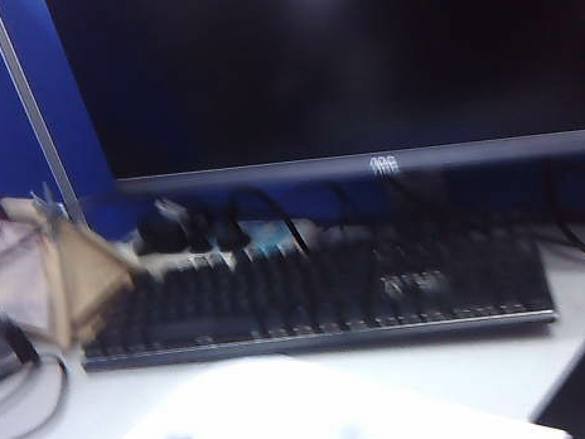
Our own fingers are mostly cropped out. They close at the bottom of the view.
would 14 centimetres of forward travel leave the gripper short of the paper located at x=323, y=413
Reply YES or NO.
YES

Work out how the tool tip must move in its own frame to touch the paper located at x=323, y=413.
1.0 centimetres right, 27.7 centimetres down, 22.9 centimetres forward

